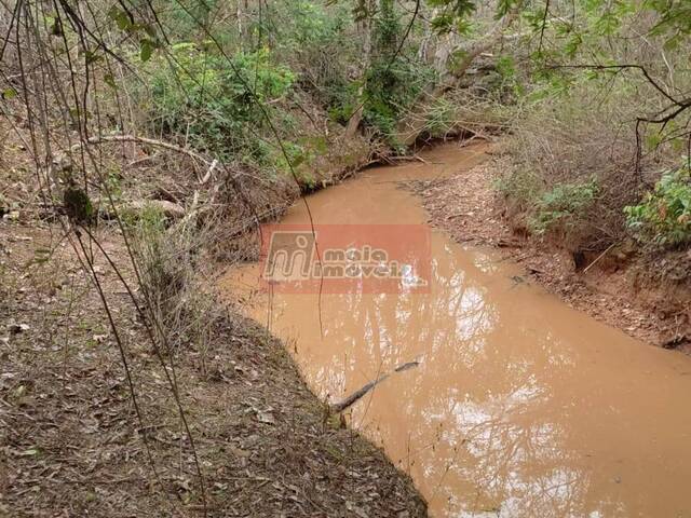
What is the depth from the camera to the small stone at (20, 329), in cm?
421.9
